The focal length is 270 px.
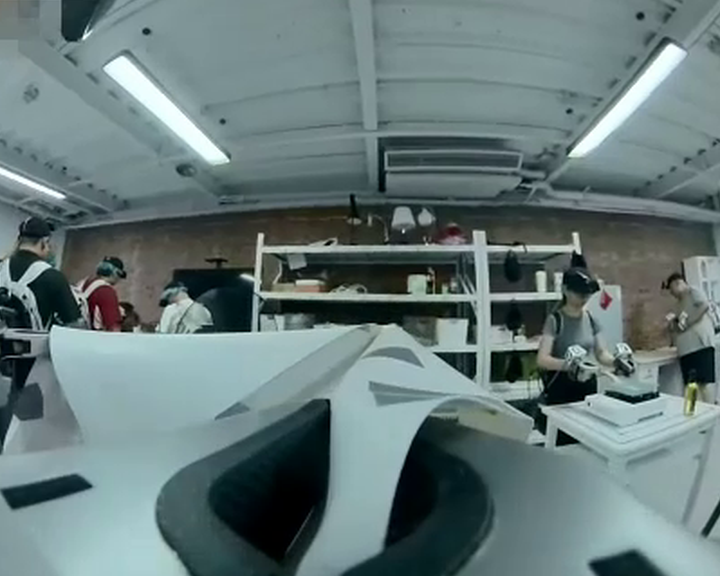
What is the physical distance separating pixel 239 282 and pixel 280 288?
18.75 inches

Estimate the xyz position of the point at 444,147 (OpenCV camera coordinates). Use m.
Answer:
(0.761, -1.213, 2.183)

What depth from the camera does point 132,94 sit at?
1.067 meters

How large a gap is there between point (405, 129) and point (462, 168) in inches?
25.27

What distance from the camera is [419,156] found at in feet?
7.352

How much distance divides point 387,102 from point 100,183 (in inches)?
151.01

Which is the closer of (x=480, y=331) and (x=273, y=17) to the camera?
(x=273, y=17)

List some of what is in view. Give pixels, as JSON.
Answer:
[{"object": "person", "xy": [571, 331]}, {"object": "small white table", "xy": [636, 427]}]

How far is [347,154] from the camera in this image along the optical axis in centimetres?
260.3

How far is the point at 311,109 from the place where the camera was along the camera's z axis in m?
1.906

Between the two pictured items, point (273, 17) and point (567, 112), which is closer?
point (273, 17)

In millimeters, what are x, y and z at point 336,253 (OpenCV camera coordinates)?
(-208, -306, 2426)

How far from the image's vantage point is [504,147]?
2240 millimetres

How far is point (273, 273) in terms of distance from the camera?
2980 millimetres

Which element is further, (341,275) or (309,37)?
(341,275)

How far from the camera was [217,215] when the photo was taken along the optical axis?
10.364 ft

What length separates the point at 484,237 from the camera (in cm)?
225.3

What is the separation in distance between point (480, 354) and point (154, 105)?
116.53 inches
